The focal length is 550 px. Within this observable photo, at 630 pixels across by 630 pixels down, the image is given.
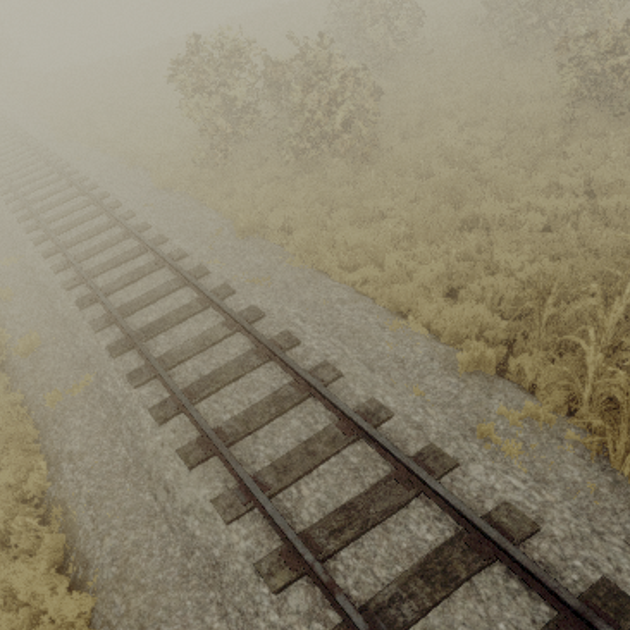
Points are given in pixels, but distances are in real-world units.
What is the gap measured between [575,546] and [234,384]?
4593mm

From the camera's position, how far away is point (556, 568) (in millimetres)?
5280

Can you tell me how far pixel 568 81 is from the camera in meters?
13.3

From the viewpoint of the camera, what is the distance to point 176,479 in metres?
6.72

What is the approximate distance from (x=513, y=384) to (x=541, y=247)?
3.23 meters

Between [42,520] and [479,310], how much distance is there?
282 inches

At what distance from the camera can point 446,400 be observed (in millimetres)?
7359

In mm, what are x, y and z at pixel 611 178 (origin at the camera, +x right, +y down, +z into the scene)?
(5613, -2559, 11897)

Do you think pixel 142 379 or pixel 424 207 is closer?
pixel 142 379

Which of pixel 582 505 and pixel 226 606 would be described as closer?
pixel 226 606

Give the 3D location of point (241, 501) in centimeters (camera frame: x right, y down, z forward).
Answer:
(-87, 220, 623)

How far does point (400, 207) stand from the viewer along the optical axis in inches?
485

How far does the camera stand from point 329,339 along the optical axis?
8.58 meters

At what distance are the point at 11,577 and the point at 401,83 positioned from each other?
58.3ft

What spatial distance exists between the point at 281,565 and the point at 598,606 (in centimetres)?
283

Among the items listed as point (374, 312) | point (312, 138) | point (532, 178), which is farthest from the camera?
point (312, 138)

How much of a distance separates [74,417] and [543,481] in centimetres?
653

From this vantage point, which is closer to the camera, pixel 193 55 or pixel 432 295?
pixel 432 295

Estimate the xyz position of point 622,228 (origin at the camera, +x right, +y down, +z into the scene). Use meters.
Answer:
(5.17, -1.42, 10.51)

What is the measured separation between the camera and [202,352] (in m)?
8.73

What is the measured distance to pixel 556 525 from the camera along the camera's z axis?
5631 millimetres

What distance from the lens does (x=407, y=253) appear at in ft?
35.1

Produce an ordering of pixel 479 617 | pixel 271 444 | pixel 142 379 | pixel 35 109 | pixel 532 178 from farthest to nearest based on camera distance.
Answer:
pixel 35 109
pixel 532 178
pixel 142 379
pixel 271 444
pixel 479 617
